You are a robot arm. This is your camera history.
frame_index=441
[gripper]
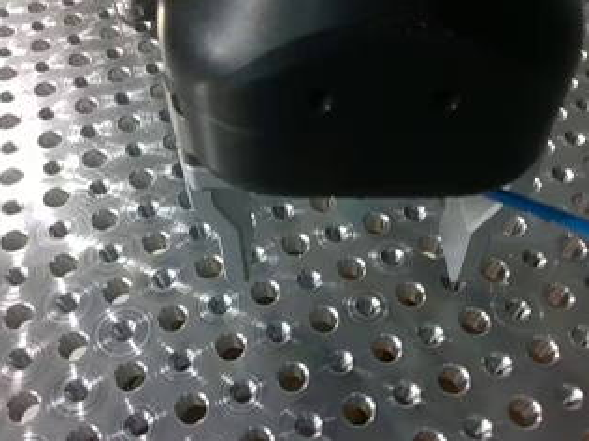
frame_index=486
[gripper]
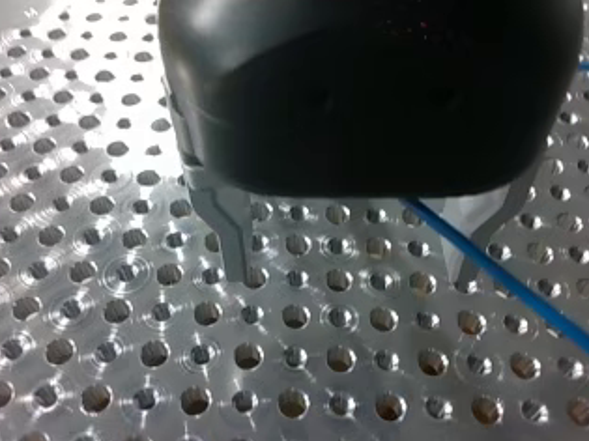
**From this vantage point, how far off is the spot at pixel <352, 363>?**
17.3 centimetres

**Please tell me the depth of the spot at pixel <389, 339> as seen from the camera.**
17.9 centimetres

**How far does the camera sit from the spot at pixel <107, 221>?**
20.5 centimetres

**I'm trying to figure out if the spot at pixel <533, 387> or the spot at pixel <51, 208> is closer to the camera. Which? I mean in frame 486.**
the spot at pixel <533, 387>

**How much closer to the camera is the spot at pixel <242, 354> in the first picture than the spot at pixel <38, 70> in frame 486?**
8.5 centimetres

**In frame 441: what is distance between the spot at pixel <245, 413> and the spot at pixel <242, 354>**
2.1 centimetres

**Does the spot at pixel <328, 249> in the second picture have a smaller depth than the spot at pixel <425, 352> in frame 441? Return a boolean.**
false

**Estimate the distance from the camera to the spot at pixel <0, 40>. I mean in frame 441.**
24.7 centimetres

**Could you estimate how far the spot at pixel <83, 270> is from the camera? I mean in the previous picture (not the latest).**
18.0 centimetres

